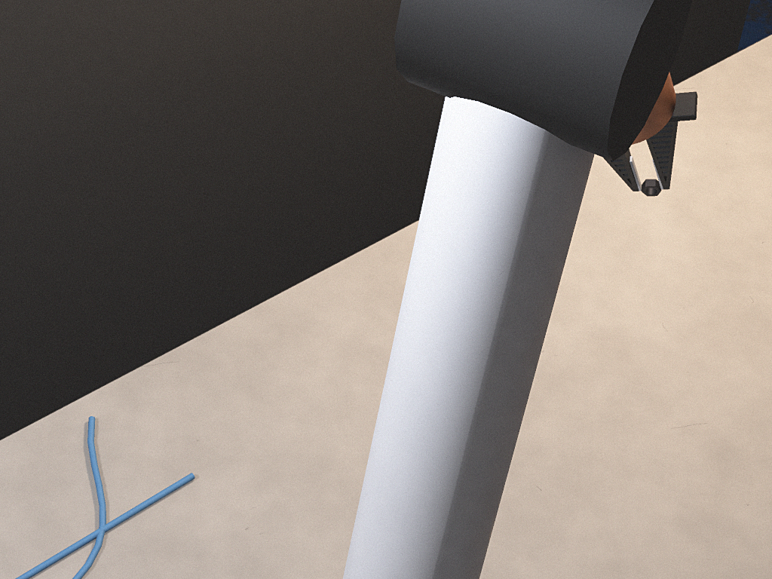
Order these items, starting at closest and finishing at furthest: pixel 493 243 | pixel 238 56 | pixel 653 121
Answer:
pixel 493 243 → pixel 653 121 → pixel 238 56

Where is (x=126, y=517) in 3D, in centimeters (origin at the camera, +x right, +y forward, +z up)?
(-20.2, 138.1, -17.7)

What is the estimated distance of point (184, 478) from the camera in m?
1.410

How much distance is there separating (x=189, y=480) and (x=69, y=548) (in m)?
0.112

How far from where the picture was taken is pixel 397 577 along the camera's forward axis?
1.039m

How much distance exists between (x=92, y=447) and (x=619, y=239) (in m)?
0.530

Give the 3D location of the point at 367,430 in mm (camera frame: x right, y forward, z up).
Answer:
(-15, 1464, -116)

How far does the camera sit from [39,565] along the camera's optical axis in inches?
52.91

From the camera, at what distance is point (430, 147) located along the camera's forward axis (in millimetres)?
2060

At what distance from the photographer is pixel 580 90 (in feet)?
2.726

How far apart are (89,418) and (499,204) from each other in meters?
0.645

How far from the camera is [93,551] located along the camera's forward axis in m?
1.356

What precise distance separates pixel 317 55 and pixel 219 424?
511 mm

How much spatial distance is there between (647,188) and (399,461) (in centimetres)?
40.8

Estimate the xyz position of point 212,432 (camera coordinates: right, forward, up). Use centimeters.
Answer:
(-14.1, 145.2, -11.7)

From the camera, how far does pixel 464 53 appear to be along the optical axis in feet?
2.788

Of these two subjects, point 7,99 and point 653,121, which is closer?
point 653,121

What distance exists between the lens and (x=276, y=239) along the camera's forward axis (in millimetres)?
1970

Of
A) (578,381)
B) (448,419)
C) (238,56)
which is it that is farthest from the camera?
(238,56)

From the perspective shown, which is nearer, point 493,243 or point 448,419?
point 493,243

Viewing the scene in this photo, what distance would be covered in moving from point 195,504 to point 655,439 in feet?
1.261

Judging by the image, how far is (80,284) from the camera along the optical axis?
1.795m

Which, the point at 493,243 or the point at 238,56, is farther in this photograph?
the point at 238,56
